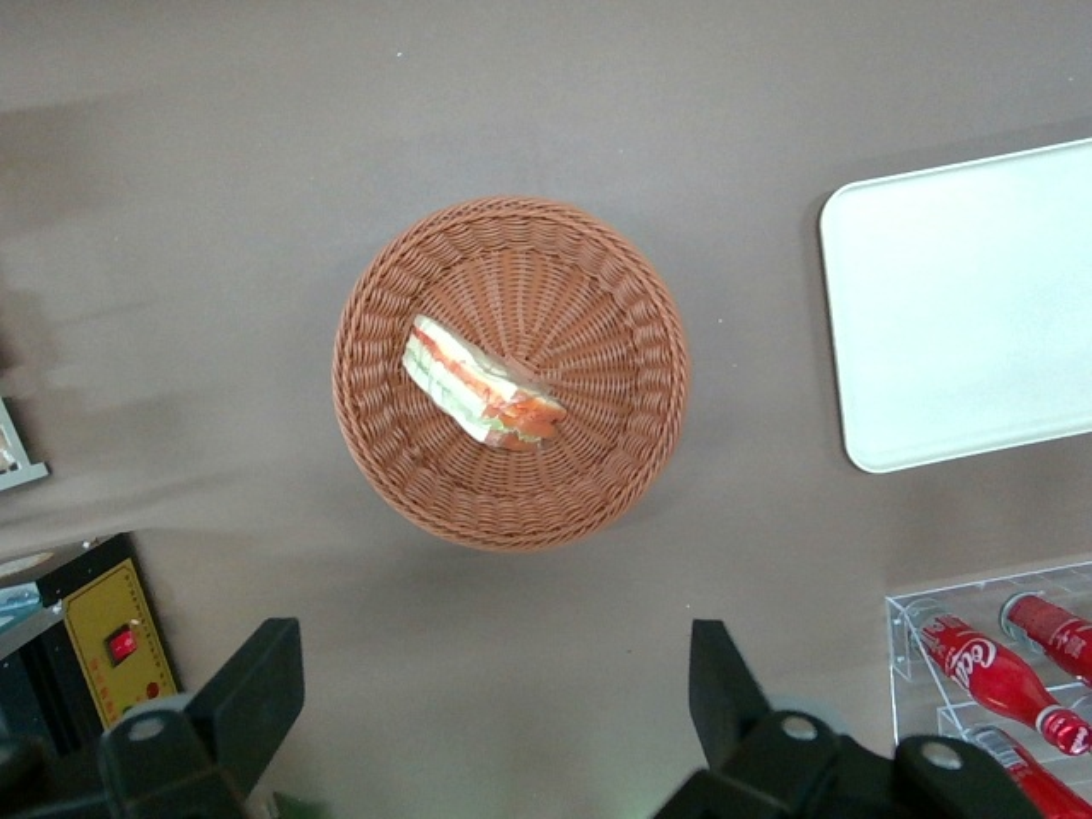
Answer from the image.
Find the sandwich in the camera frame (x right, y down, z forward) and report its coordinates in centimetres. -5.2, -2.6, 48.9
